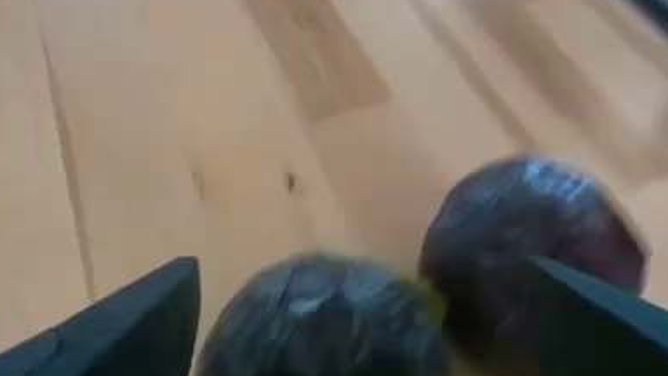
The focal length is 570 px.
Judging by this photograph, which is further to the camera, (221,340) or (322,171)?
(322,171)

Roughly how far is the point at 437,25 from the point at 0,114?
0.20 meters

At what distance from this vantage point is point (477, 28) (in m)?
0.27

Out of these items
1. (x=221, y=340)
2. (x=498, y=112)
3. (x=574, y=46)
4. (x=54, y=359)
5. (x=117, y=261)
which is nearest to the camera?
(x=54, y=359)

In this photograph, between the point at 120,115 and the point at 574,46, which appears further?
the point at 574,46

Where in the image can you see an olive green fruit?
(317,371)

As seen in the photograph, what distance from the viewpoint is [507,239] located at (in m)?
0.15

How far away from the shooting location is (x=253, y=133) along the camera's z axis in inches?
8.89

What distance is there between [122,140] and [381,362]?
149 mm

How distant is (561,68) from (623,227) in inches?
5.06

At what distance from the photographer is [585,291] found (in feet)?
0.29

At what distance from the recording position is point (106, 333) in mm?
71

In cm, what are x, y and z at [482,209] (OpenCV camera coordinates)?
(4.0, 0.6, 15.2)

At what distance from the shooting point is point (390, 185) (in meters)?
0.21

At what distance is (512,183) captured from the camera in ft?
0.50

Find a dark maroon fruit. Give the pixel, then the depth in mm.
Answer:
(500, 237), 147 mm

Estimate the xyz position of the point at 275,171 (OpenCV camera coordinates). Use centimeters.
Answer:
(-2.2, -0.6, 21.5)

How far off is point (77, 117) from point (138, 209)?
0.06m

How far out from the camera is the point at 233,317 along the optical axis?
0.13 m
